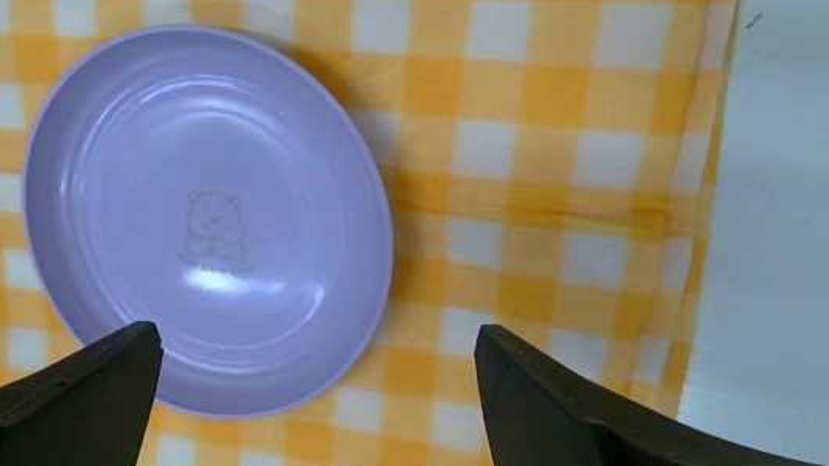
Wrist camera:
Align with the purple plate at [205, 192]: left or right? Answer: Left.
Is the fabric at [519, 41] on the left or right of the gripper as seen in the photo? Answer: Right.
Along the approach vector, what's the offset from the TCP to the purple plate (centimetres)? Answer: 14.9 cm.
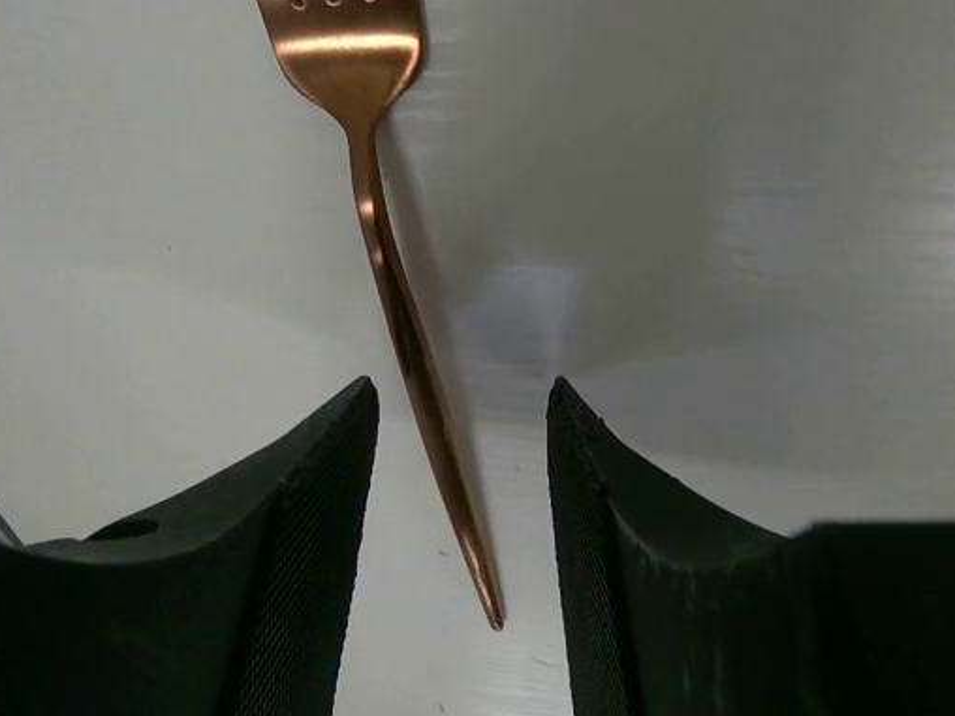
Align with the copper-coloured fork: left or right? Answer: Left.
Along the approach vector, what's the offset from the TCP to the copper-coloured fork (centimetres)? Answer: 2.8 cm.
